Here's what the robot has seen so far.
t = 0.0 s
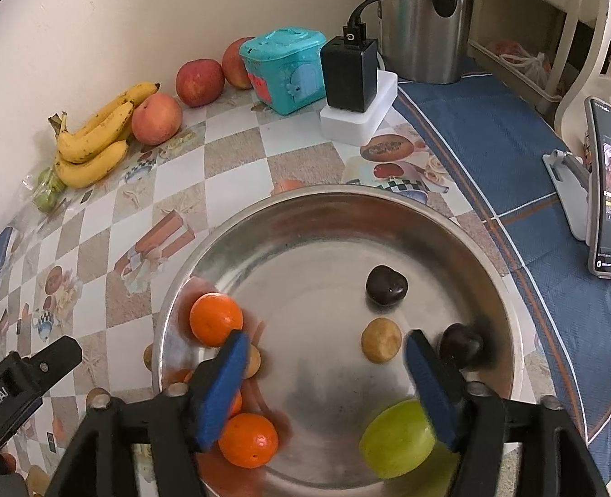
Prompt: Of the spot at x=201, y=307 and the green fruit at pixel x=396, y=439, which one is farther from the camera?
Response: The spot at x=201, y=307.

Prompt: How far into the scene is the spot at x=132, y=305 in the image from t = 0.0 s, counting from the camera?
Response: 22.0 centimetres.

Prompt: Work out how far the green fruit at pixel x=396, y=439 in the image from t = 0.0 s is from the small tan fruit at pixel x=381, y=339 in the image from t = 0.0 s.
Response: 5.8 centimetres.

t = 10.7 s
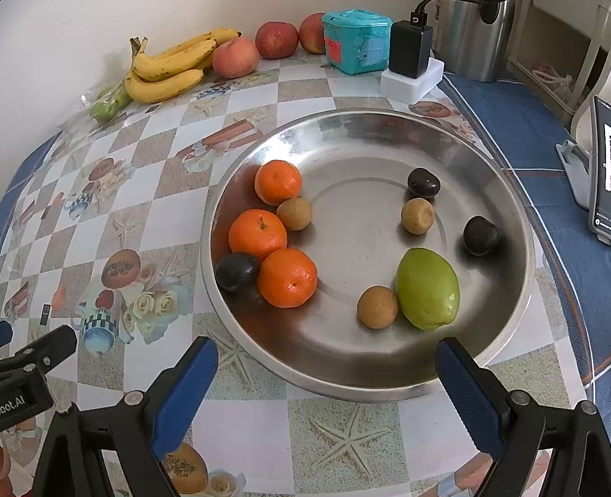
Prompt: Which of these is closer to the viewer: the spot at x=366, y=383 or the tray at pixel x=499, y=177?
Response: The spot at x=366, y=383.

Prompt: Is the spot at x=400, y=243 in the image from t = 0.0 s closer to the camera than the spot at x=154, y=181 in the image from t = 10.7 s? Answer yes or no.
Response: Yes.

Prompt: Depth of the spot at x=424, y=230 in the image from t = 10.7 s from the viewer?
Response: 18.6 centimetres.

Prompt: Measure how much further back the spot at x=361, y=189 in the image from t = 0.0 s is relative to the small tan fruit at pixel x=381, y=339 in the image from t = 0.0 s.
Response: 3.8 centimetres.

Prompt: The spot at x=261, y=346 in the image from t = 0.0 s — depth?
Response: 18.4 centimetres.

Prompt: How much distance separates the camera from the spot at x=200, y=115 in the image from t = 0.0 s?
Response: 34.0 centimetres.

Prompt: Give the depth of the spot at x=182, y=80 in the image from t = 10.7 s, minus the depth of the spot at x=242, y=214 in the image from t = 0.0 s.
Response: 16.0 centimetres.

